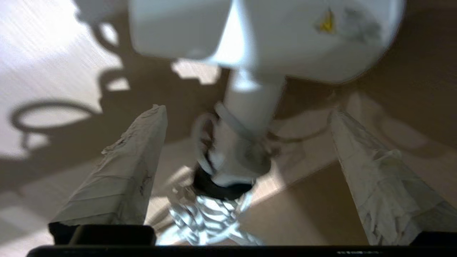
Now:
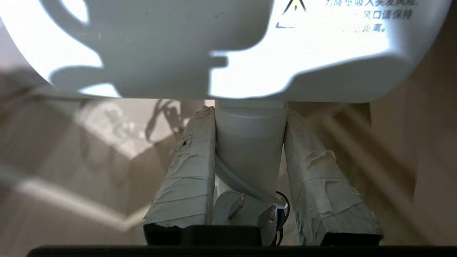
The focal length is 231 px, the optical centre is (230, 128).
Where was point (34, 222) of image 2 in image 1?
out of view
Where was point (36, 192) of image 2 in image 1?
out of view
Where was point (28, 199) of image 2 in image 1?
out of view
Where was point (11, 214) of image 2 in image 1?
out of view
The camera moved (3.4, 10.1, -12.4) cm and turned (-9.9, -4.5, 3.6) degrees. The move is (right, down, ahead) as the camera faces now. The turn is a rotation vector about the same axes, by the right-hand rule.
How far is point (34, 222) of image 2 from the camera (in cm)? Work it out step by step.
Match in image 1: out of view, so can't triangulate
Depth ≈ 22.7 cm
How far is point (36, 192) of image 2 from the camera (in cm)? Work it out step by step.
Match in image 1: out of view, so can't triangulate
Depth ≈ 24.0 cm
